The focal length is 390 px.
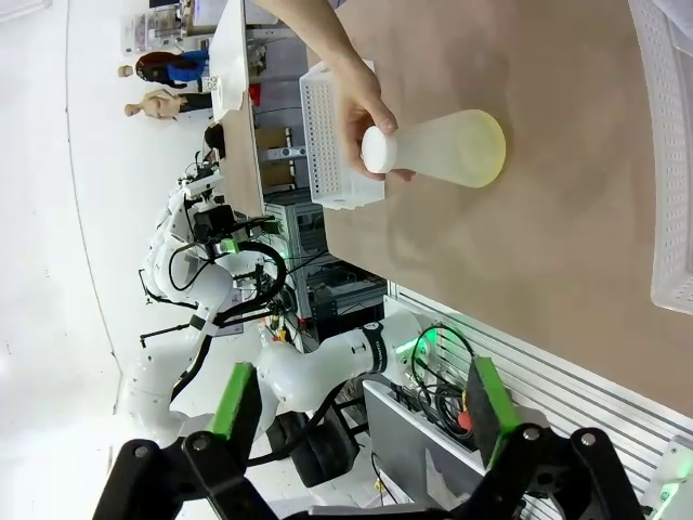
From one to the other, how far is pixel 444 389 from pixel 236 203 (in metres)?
1.704

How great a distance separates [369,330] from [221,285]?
0.358 metres

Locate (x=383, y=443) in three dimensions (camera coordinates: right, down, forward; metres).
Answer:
(0.113, 0.571, 1.173)

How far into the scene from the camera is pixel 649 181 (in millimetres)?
296

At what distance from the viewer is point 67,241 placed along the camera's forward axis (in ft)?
11.560

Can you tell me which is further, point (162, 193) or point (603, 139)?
point (162, 193)

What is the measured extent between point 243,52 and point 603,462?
5.733ft

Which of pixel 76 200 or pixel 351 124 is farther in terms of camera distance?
pixel 76 200

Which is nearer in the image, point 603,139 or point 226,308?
point 603,139

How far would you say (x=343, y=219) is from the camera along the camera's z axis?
92.7 centimetres

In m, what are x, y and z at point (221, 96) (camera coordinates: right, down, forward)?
(-0.695, -0.919, 1.955)

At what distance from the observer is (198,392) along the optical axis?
12.522 feet

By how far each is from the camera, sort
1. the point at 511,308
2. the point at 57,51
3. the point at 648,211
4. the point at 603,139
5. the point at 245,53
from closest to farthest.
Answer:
1. the point at 648,211
2. the point at 603,139
3. the point at 511,308
4. the point at 245,53
5. the point at 57,51

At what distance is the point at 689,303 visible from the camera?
227 millimetres

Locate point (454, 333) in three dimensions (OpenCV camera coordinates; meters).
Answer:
(0.234, 0.151, 0.843)

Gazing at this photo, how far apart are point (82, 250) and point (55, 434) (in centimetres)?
203.7

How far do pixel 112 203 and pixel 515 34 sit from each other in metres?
4.340

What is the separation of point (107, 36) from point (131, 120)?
3.667 feet

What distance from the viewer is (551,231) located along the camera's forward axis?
1.384ft

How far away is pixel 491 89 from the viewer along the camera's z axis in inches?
17.80

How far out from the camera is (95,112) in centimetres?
345.6

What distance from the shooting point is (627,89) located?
288mm

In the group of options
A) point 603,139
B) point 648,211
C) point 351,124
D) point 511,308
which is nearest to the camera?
point 648,211
